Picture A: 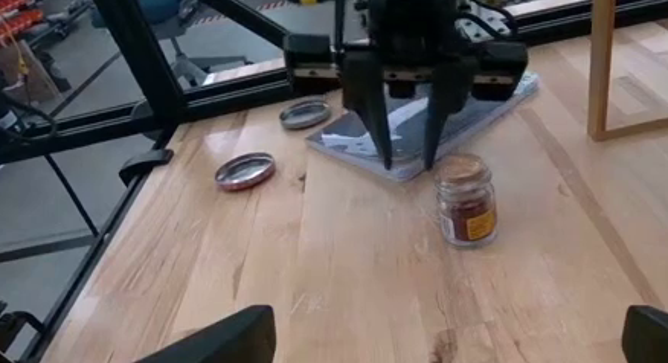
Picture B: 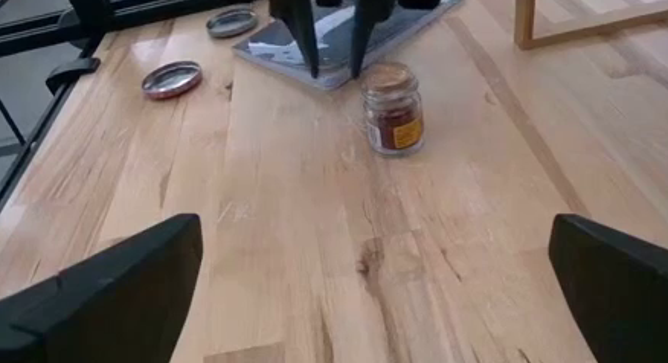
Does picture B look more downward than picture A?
Yes

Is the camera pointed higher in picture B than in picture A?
No

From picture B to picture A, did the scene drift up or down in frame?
Down

